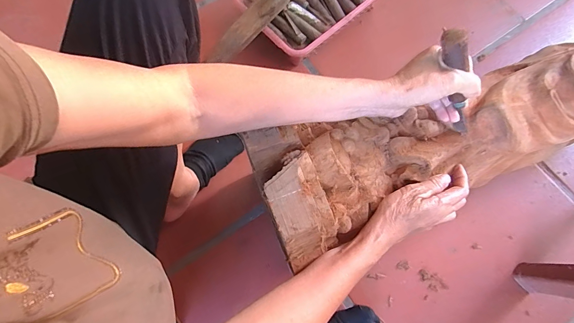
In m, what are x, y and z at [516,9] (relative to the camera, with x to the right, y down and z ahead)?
(0.597, -0.395, 0.826)

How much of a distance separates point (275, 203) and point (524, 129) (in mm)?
349

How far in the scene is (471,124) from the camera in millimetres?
433

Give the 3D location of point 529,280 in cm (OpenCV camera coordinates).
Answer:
(44.0, 21.6, 57.5)

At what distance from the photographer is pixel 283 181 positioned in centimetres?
37.1

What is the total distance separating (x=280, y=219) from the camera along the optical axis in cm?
35.9

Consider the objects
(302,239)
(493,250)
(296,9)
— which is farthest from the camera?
(296,9)

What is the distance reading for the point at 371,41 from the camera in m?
0.80

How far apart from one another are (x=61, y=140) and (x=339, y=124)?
313 millimetres

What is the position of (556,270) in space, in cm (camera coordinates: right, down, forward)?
(45.8, 18.4, 53.9)

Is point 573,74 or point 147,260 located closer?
point 147,260

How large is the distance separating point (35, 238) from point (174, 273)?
0.47m

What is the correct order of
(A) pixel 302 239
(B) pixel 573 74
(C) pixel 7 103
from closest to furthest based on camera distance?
(C) pixel 7 103 → (A) pixel 302 239 → (B) pixel 573 74

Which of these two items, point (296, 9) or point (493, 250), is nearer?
point (493, 250)

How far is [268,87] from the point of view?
0.32 meters

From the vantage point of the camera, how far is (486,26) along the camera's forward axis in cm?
80.7

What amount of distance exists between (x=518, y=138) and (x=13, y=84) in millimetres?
514

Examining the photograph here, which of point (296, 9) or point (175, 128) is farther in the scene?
point (296, 9)

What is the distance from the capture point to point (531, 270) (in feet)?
1.90

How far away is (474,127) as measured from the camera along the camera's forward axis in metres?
0.43

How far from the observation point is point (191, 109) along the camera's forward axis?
298mm

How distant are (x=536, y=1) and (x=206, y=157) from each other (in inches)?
36.65

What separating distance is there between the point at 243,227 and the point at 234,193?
7.4 cm
